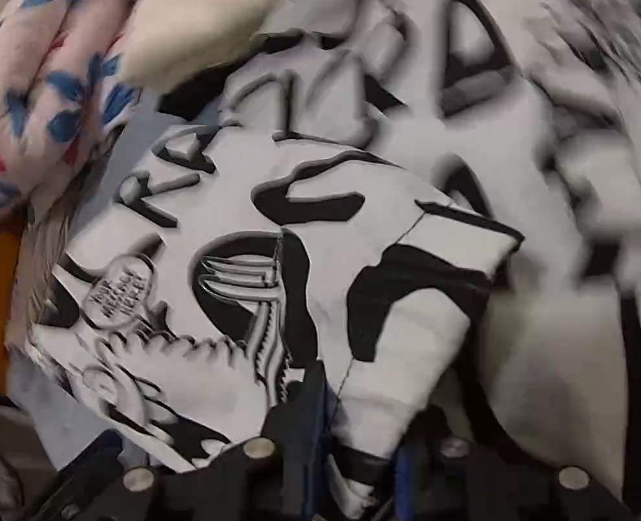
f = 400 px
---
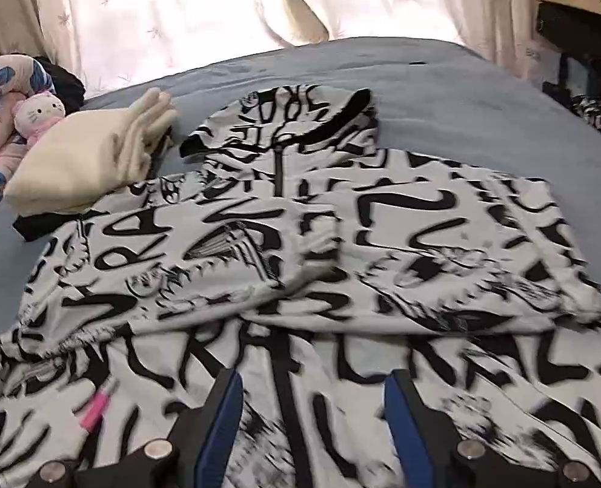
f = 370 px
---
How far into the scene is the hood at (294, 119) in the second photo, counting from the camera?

The hood at (294, 119) in the second photo is at a depth of 65.2 cm.

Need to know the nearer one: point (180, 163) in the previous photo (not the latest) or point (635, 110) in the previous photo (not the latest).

Of point (180, 163) in the previous photo (not the latest) and point (635, 110) in the previous photo (not the latest), the one in front from the camera's view is point (635, 110) in the previous photo (not the latest).

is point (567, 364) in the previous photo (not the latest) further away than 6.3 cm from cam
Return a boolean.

True

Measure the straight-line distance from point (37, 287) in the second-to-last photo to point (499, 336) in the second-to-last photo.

A string stretched from point (37, 287) in the second-to-last photo to point (499, 336) in the second-to-last photo would measure 101.9 cm.

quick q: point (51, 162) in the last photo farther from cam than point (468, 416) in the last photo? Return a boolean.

True

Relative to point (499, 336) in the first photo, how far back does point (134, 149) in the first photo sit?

The front-to-back separation from point (499, 336) in the first photo back to point (134, 149) in the first photo is 44.2 cm.

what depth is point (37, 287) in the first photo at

The distance from the camera to point (37, 287) in the first photo is 79.5 cm.

